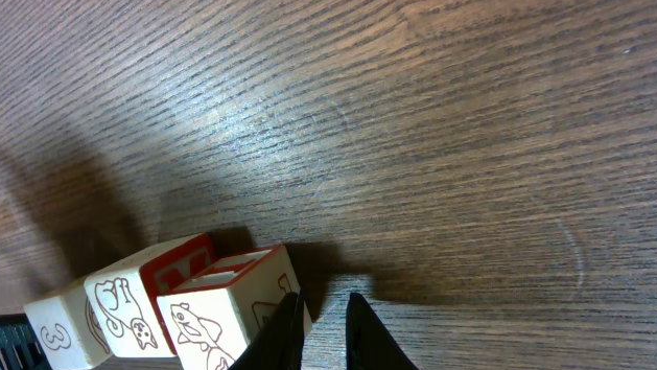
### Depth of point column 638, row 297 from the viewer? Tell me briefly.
Maybe 77 mm.

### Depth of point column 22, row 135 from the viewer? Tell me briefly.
Maybe 156 mm.

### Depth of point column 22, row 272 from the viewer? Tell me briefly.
Maybe 185 mm.

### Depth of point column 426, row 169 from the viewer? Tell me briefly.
Maybe 88 mm.

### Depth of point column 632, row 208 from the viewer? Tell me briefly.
Maybe 74 mm.

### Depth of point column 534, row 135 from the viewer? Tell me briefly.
Maybe 78 mm.

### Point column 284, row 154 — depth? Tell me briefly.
I'd estimate 104 mm.

